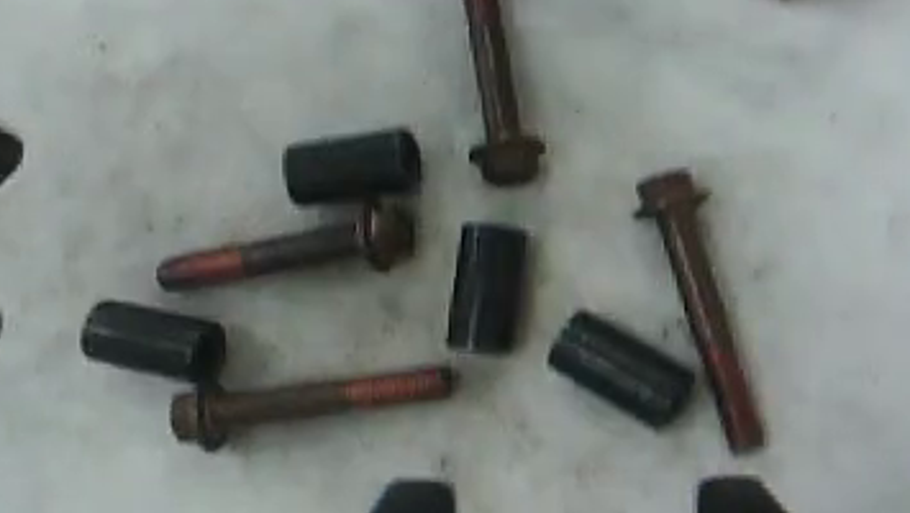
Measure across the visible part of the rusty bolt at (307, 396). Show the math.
Real size ~ 7.3 cm
Edge pixels: (174, 426), (441, 366)
Size in the image = sqrt((441 - 174)**2 + (426 - 366)**2) = 274 px
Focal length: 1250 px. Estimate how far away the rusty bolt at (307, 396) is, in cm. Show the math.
Depth = focal length * real size / size in the image = 1250 * 7.3 / 274 = 33.3 cm
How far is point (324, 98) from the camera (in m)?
0.359
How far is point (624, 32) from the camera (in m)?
0.344
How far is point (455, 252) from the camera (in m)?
0.342
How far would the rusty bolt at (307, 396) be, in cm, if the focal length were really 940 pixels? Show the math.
Depth = focal length * real size / size in the image = 940 * 7.3 / 274 = 25.0 cm
